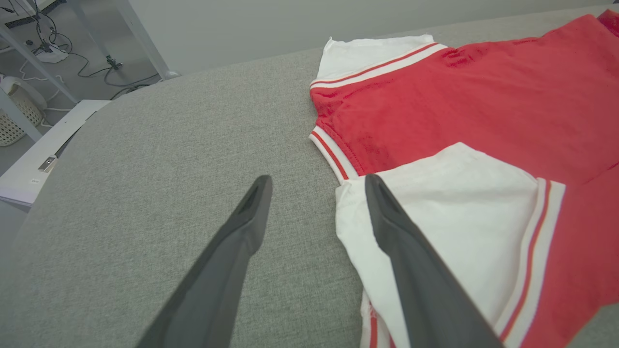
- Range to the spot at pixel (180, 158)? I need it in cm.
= 20.4
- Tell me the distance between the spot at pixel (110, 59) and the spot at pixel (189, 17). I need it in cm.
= 89.3
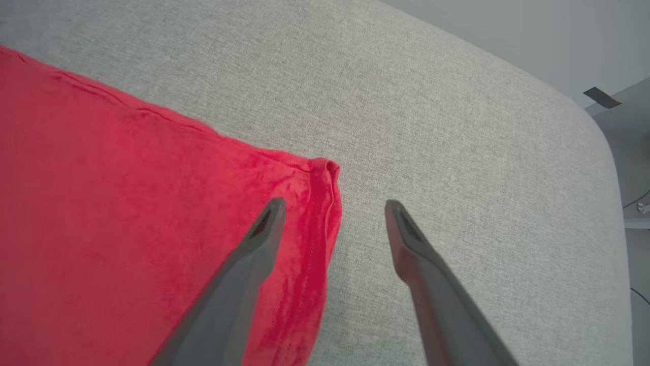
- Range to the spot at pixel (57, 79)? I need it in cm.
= 12.9
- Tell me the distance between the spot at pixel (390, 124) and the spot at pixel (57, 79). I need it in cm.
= 20.0
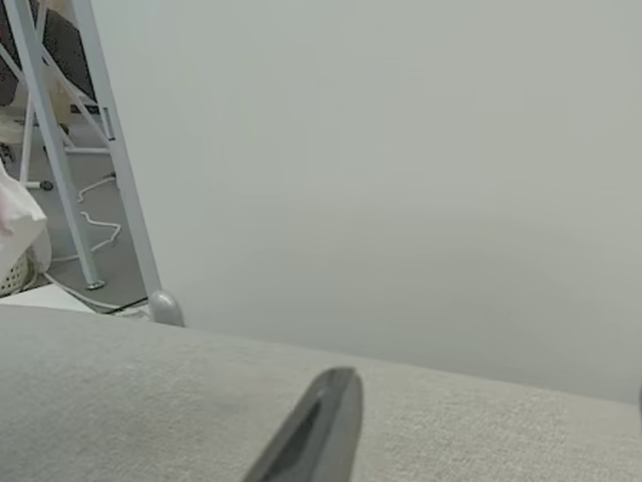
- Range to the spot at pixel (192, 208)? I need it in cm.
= 74.9
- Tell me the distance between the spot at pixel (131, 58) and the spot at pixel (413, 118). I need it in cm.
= 30.0
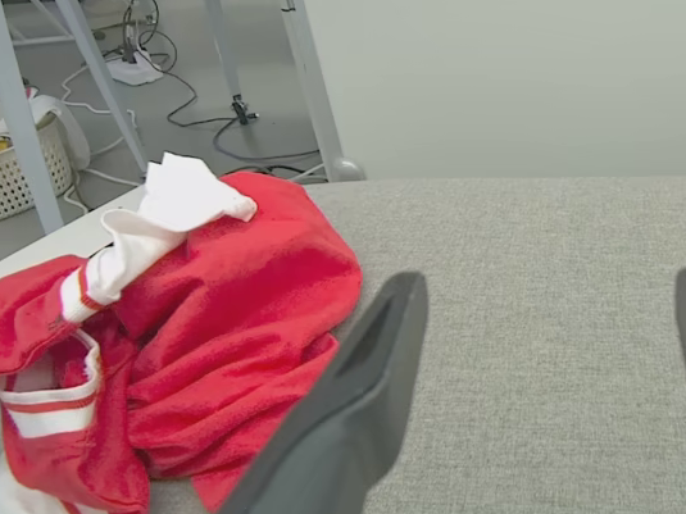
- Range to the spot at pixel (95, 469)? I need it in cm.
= 24.8
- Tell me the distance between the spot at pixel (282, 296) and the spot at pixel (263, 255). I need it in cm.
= 2.4
